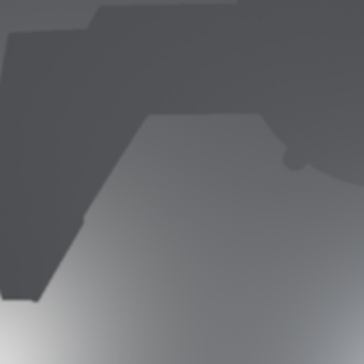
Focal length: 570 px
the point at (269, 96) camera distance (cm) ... 12.4
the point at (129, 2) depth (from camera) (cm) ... 11.9
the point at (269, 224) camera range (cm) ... 12.8
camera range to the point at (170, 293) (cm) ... 13.0
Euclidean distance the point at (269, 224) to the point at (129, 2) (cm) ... 5.8
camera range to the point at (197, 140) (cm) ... 12.5
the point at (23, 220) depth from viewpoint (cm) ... 12.7
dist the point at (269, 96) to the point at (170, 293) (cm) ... 5.0
